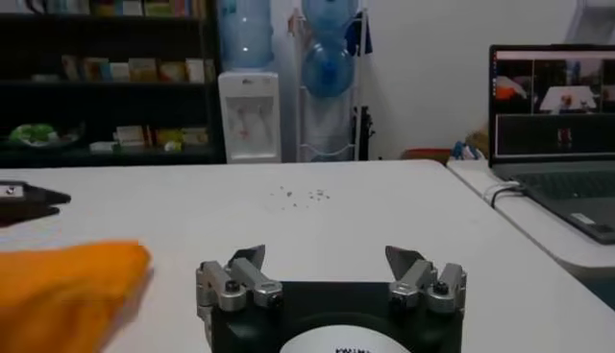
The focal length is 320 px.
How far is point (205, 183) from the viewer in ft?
1.972

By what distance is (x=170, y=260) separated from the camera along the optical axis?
0.395 meters

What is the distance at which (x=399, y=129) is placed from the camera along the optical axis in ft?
6.903

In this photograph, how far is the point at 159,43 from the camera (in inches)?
71.32

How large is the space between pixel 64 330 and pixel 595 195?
740 millimetres

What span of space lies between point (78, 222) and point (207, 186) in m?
0.204

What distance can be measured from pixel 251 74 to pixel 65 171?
3.409 feet

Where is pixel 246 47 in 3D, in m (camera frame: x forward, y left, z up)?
(1.578, 0.326, 0.657)

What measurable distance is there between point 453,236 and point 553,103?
0.430 meters

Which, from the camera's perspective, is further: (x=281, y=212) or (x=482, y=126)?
(x=482, y=126)

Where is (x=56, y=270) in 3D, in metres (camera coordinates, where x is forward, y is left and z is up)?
(0.346, 0.283, -0.103)

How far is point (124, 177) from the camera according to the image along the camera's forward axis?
62.5cm

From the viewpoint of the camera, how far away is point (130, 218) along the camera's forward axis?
0.487 meters

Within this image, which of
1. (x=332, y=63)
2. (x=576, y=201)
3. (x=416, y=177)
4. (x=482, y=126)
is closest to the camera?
(x=576, y=201)

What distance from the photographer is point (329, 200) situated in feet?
1.782

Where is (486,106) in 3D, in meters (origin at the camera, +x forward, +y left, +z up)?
(2.087, -1.172, 0.474)

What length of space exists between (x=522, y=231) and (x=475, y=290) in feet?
0.559

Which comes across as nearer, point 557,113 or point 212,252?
point 212,252

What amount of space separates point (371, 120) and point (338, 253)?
167.2 centimetres

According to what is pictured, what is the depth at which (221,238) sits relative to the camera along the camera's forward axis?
0.438m

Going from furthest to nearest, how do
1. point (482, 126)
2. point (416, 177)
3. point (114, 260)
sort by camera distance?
point (482, 126) → point (416, 177) → point (114, 260)

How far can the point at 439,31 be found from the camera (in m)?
1.886

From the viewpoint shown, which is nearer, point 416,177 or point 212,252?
point 212,252
